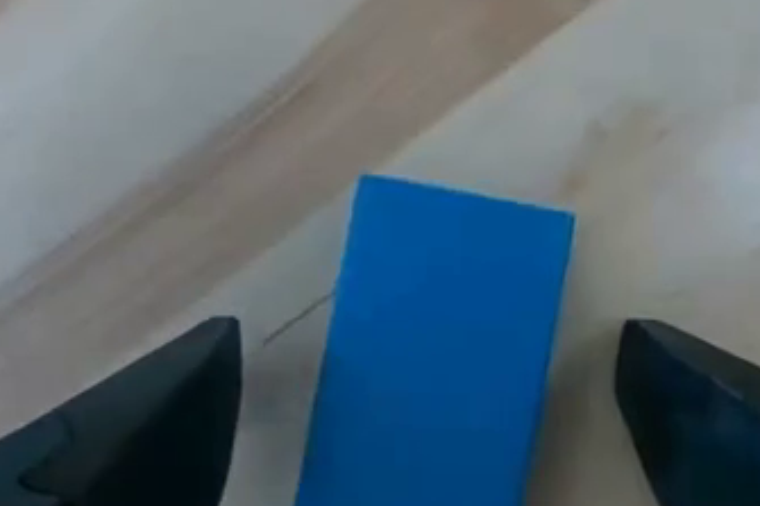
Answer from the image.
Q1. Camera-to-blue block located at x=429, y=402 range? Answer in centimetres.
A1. 8.7 cm

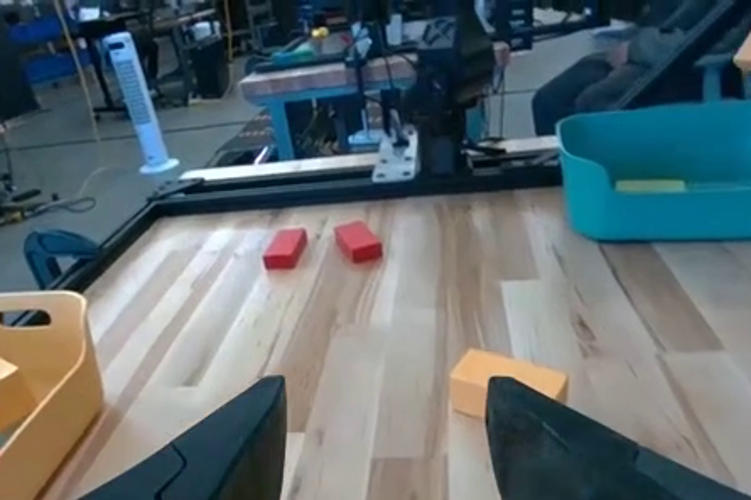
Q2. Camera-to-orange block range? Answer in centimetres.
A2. 10.3 cm

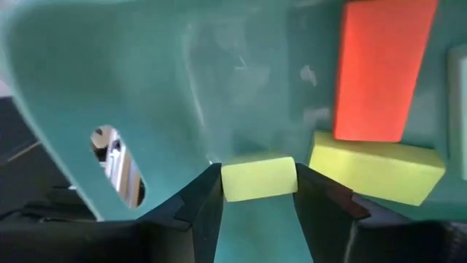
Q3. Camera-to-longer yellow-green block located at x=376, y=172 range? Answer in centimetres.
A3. 12.4 cm

